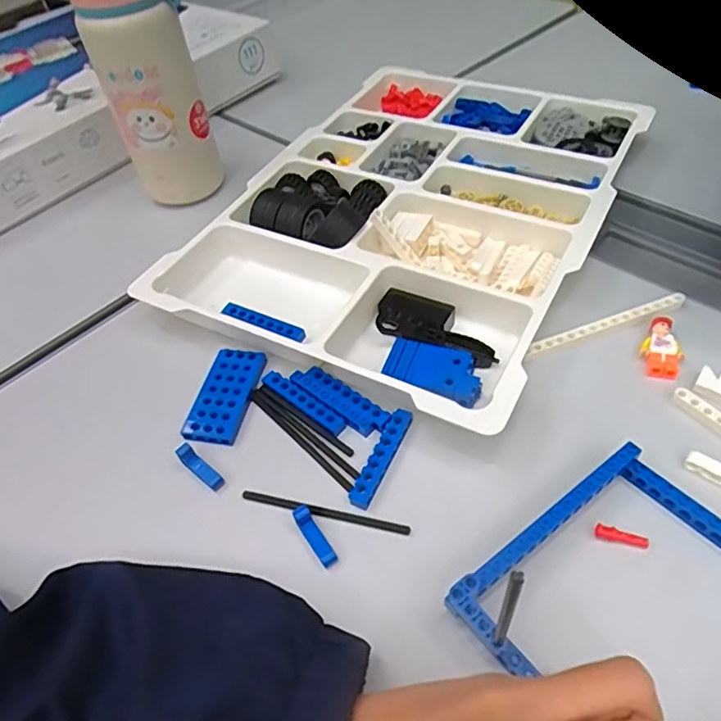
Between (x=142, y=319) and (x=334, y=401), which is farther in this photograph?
(x=142, y=319)

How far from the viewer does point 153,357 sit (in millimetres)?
463

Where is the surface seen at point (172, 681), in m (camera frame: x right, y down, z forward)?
(-0.069, 0.118, 0.213)

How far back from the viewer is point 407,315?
38.2cm

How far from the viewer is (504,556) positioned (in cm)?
26.6

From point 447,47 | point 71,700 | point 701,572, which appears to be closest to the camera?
point 71,700

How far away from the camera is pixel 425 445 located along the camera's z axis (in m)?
0.33

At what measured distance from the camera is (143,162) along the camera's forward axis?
47.4 centimetres

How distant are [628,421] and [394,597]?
16.6 centimetres

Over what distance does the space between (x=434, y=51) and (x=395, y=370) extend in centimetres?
92.9

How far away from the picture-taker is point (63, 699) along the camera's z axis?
209 millimetres

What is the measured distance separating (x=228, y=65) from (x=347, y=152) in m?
0.20

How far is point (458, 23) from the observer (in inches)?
42.17

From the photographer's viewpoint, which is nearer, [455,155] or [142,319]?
[142,319]

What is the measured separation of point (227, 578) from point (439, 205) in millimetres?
312

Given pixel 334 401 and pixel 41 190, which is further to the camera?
pixel 41 190

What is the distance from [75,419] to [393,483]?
0.27m

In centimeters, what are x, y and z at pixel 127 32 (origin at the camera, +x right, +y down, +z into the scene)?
(-16.1, -22.7, 39.9)

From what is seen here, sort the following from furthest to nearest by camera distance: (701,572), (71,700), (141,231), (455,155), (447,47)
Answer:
(447,47), (141,231), (455,155), (701,572), (71,700)

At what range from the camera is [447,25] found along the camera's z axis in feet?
3.50

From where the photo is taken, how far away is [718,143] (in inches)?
20.40

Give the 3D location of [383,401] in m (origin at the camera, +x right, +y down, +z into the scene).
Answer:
(0.014, 0.025, 0.355)

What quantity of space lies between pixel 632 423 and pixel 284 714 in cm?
23.6
